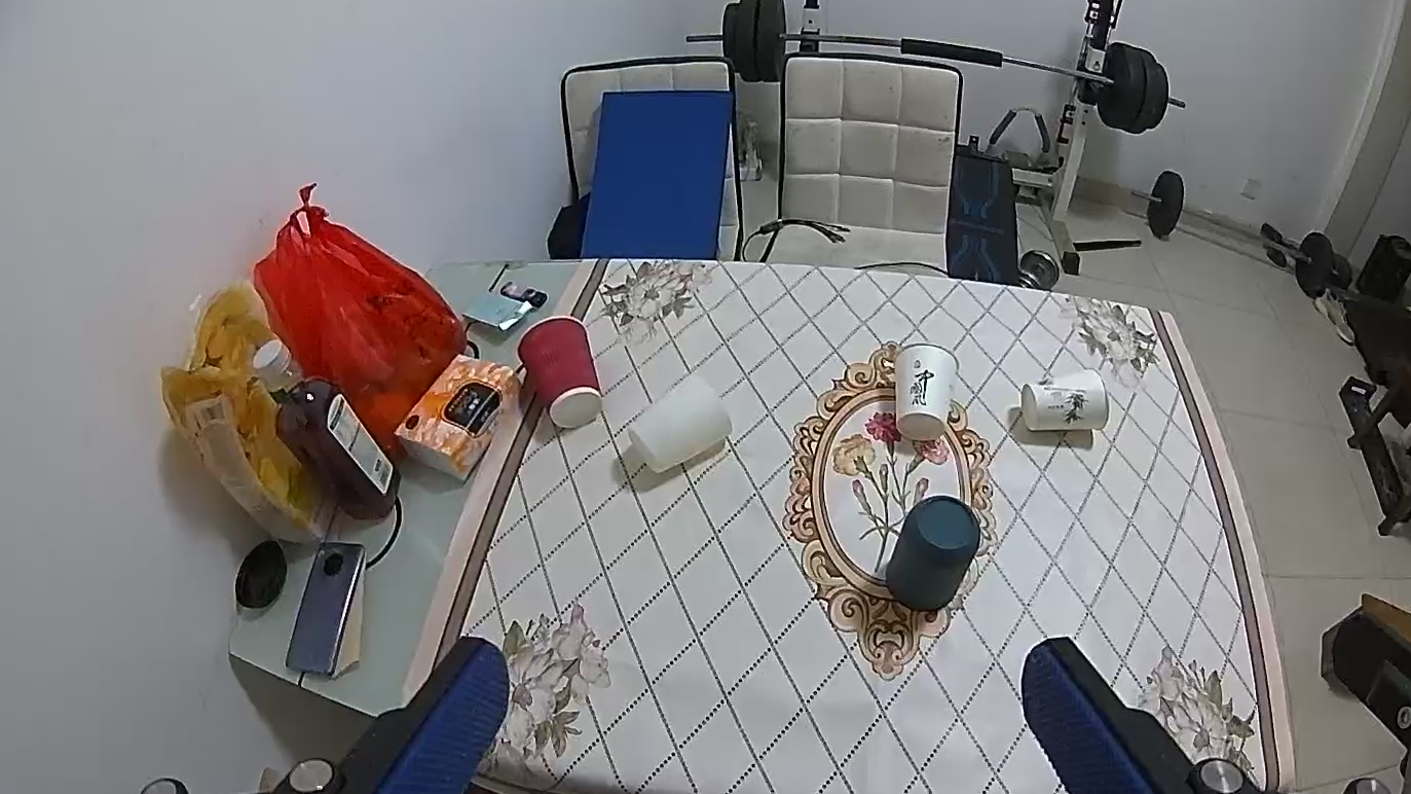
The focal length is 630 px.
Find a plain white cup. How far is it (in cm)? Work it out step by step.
Location: (680, 427)
Opposite edges: (642, 459), (719, 397)
Span in pixels = sqrt((719 - 642)^2 + (459 - 397)^2) = 99 px
Physical span ≈ 10.0 cm
Depth = focal length * physical span / span in pixels = 630 * 10.0 / 99 = 63.6 cm
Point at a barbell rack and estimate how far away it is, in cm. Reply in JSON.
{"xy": [1097, 87], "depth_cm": 166.5}
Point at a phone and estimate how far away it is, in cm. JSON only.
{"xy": [326, 622], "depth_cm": 54.0}
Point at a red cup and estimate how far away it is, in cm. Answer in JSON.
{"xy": [562, 370], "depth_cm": 66.3}
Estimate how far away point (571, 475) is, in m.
0.66
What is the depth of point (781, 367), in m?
0.74
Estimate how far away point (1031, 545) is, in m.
0.59
